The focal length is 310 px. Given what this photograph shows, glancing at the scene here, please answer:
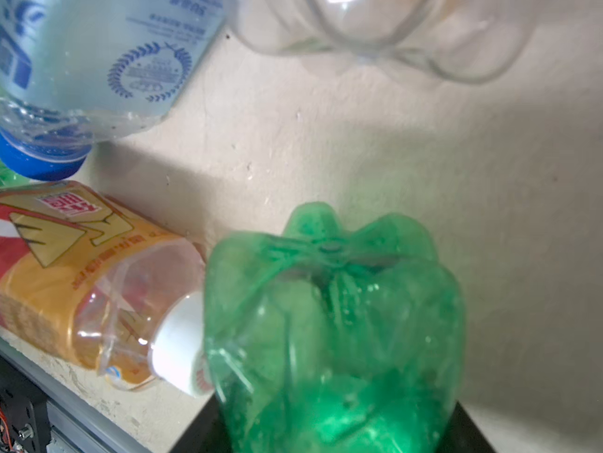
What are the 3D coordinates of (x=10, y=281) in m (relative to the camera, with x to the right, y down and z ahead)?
(-0.102, 0.018, 0.123)

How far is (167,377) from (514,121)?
129 millimetres

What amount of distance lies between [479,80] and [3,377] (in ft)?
1.433

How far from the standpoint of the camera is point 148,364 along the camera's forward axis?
0.374ft

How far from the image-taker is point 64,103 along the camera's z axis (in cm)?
11.0

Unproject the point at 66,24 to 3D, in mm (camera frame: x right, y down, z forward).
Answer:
(-63, -51, 89)

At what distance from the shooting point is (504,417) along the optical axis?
0.318ft

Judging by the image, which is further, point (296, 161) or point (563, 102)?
point (296, 161)

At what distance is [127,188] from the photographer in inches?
6.81

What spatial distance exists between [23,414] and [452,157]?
16.19 inches

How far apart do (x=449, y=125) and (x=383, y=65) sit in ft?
0.087

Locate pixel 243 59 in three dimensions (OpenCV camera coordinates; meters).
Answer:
(-0.021, -0.059, 0.119)

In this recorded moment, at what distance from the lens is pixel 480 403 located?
100mm

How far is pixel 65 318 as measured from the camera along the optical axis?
110 mm

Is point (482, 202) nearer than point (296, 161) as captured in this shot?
Yes

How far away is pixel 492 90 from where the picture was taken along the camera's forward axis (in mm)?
80

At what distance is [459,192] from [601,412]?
2.73 inches

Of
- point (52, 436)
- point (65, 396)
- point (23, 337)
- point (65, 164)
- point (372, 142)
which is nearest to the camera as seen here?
point (372, 142)

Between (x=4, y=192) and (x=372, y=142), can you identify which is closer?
(x=372, y=142)

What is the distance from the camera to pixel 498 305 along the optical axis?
91 millimetres

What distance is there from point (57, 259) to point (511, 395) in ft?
0.514

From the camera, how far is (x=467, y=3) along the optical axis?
0.078 metres

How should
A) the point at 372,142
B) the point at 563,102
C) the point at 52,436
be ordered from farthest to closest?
the point at 52,436 > the point at 372,142 > the point at 563,102
